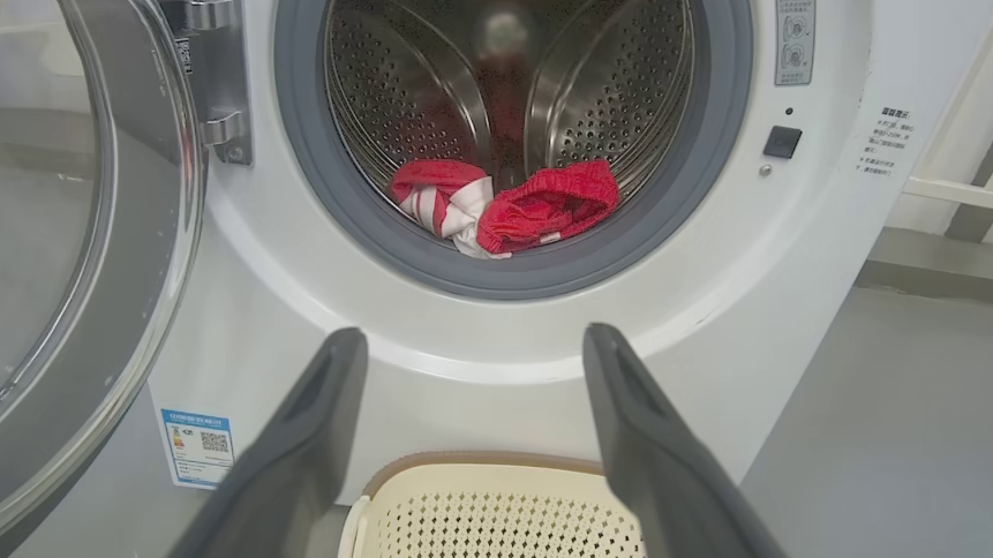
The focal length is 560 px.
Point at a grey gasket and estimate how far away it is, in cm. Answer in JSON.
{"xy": [714, 55], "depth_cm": 37.9}
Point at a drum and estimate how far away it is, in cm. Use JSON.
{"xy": [508, 20], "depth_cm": 68.3}
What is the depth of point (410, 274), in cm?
47.5
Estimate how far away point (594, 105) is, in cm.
71.7
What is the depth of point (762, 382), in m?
0.497
